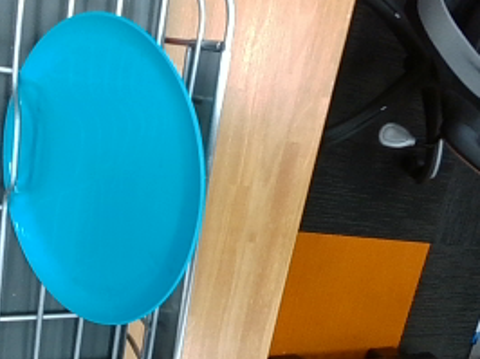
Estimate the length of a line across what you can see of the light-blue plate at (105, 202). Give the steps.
Actual size ≈ 17.1 cm
Edge pixels: (96, 321), (121, 19)
Size in pixels = √((121 − 96)² + (321 − 19)²) = 303 px
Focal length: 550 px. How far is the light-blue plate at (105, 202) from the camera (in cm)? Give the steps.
Distance from the camera = focal length × actual size ÷ size in pixels = 550 × 17.1 ÷ 303 = 31.0 cm
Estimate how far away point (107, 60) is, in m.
0.31
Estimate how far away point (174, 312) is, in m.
0.41
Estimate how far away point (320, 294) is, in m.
1.53
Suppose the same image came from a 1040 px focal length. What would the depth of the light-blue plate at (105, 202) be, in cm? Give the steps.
Distance from the camera = focal length × actual size ÷ size in pixels = 1040 × 17.1 ÷ 303 = 58.7 cm
